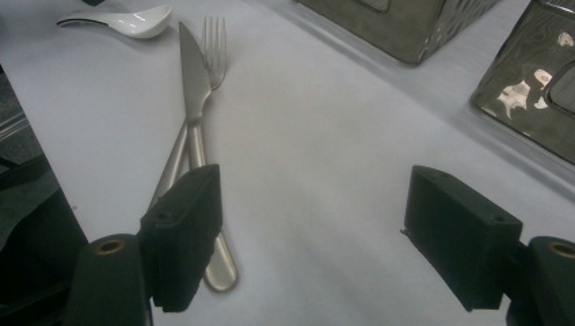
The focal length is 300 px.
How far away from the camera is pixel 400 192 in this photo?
0.18m

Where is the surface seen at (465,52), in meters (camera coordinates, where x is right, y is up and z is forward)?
(0.146, 0.090, 0.239)

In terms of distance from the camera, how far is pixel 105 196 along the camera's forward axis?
189 mm

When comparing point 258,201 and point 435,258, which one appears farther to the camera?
point 258,201

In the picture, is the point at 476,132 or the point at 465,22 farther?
the point at 465,22

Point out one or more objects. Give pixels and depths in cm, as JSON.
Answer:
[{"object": "white ceramic spoon", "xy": [128, 21], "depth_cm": 27.5}, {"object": "steel knife", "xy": [193, 82], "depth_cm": 22.6}]

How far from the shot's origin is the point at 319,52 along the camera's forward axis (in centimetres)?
25.0

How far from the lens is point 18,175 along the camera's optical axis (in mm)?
349

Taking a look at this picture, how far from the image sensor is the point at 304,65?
0.793 feet

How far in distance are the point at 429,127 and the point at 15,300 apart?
1.015 feet

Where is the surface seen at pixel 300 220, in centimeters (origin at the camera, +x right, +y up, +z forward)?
(0.8, -3.4, 17.4)

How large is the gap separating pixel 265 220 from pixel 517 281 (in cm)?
12.8

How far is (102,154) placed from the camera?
8.15 inches

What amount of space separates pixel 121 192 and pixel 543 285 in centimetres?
20.6

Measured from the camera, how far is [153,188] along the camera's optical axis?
0.19m

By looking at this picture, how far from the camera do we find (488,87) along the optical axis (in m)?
0.19

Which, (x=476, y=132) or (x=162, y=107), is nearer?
(x=476, y=132)

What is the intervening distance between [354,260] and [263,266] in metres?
0.05
